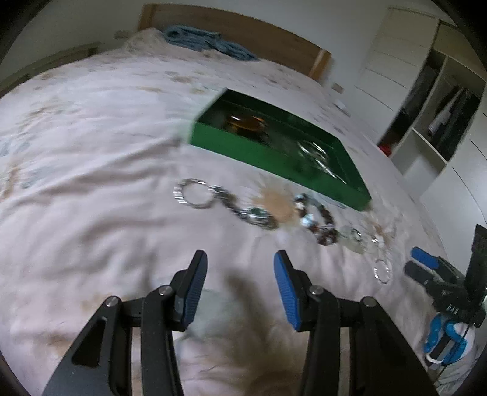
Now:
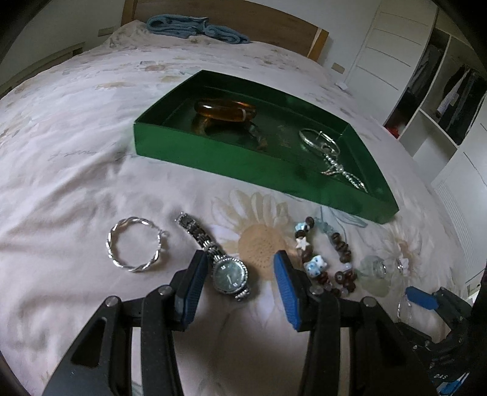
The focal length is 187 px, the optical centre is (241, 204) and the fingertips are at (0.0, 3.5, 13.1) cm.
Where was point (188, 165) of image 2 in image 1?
[224, 155]
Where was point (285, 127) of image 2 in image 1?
[287, 137]
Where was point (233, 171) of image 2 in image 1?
[255, 162]
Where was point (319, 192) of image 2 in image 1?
[310, 182]
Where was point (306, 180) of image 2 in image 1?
[301, 173]
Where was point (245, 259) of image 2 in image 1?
[266, 208]
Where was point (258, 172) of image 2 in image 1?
[270, 164]
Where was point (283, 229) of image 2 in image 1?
[288, 197]
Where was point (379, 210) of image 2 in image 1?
[355, 198]
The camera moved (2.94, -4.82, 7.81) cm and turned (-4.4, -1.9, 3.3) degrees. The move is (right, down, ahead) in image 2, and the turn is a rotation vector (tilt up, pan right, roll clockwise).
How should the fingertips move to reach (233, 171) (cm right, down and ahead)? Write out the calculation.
Match in image 1: (255, 162)
Lens distortion: small
Corrected for the turn = (255, 162) rotated by (4.4, 1.9, -3.3) degrees = (259, 146)
Parallax in x = 259 - 233 = 26 px
Pixels from centre = 259 - 241 = 18 px
Depth = (focal length * move right - pixels from centre * move ahead) / parallax = (187 * 2.94 - 18 * 7.81) / 26 = (549.78 - 140.58) / 26 = 409.2 / 26 = 15.7 cm
Right of the camera = (x - centre x) * depth / focal length = (233 - 241) * 15.7 / 187 = -0.7 cm
Down from the camera = (y - centre y) * depth / focal length = (171 - 204) * 15.7 / 187 = -2.8 cm
Offset = (right, down, depth) - fingertips = (-0.7, -2.8, 15.7) - (0.0, 3.5, 13.1) = (-0.7, -6.3, 2.6) cm
Between the fingers? no
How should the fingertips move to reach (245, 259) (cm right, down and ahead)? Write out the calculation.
Match in image 1: (266, 208)
Lens distortion: small
Corrected for the turn = (266, 208) rotated by (4.4, 1.9, -3.3) degrees = (272, 192)
Parallax in y = 192 - 259 = -67 px
Pixels from centre = 192 - 204 = -12 px
Depth = (focal length * move down - pixels from centre * move ahead) / parallax = (187 * (-4.82) - (-12) * 7.81) / (-67) = (-901.34 - (-93.72)) / (-67) = -807.62 / (-67) = 12.1 cm
Right of the camera = (x - centre x) * depth / focal length = (245 - 241) * 12.1 / 187 = 0.3 cm
Down from the camera = (y - centre y) * depth / focal length = (259 - 204) * 12.1 / 187 = 3.6 cm
Offset = (right, down, depth) - fingertips = (0.3, 3.6, 12.1) - (0.0, 3.5, 13.1) = (0.3, 0.1, -1.0) cm
Between the fingers? yes
